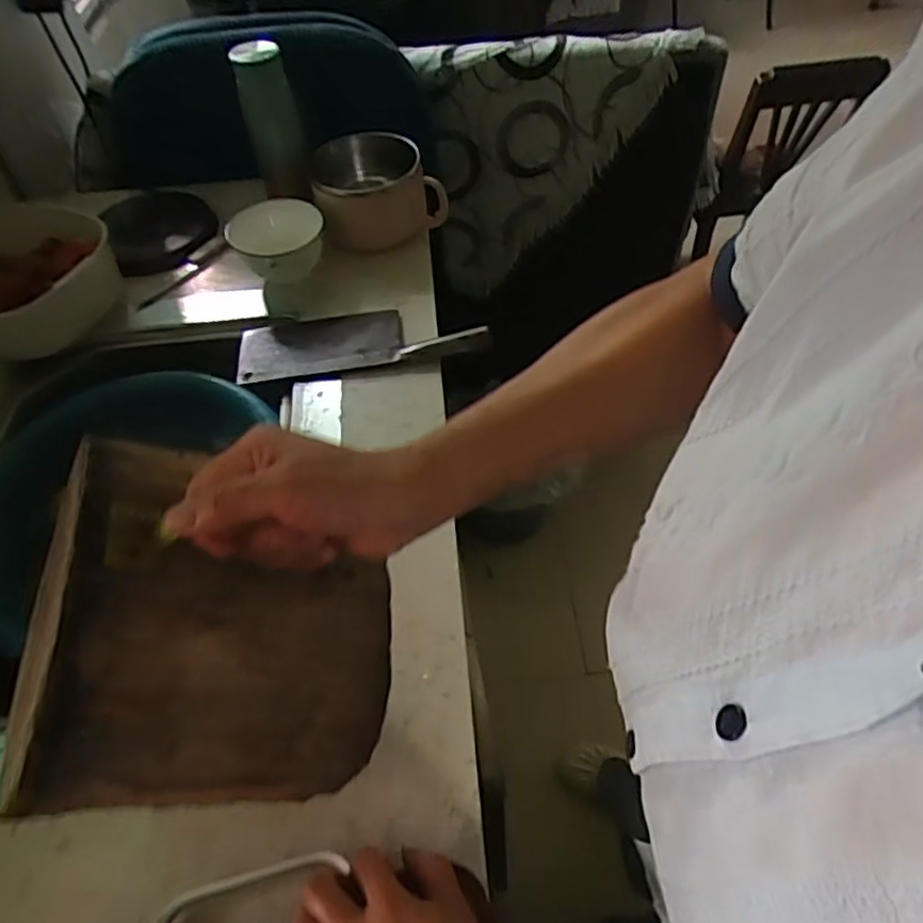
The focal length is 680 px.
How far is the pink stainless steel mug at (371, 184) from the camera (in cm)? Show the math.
Edge pixels: (311, 190), (445, 190)
True size ≈ 17.1 cm
Apparent size = 445 - 311 = 134 px
Distance from the camera = focal length · true size / apparent size = 680 · 17.1 / 134 = 86.8 cm
